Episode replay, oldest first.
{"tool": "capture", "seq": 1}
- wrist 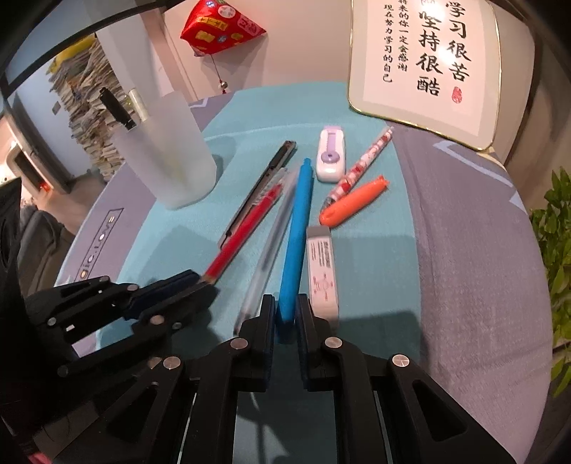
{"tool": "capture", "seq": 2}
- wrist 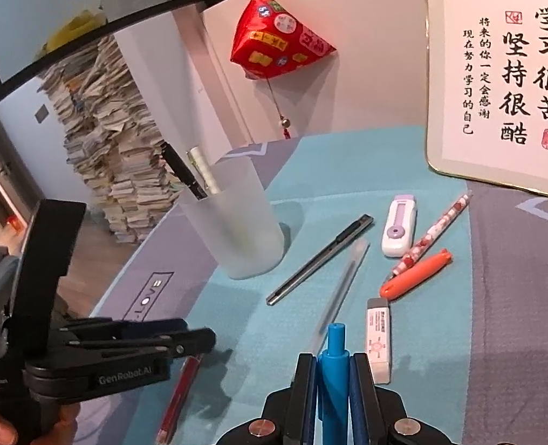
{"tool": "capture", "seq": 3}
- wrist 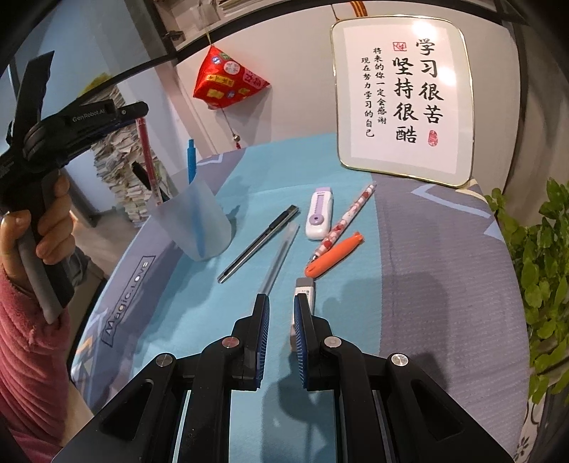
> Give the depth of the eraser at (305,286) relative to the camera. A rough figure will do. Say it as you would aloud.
one hundred eighty-seven millimetres
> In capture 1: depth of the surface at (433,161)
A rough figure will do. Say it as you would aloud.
one hundred sixty-eight millimetres
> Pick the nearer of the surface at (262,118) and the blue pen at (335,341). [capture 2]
the blue pen at (335,341)
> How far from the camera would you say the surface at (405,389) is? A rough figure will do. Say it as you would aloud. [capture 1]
fifty-one millimetres
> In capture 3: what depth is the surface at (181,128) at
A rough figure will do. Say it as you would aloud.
six hundred nineteen millimetres
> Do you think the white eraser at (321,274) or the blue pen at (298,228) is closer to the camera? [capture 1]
the white eraser
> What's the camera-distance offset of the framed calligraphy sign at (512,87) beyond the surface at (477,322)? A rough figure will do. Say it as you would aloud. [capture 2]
sixty-one millimetres
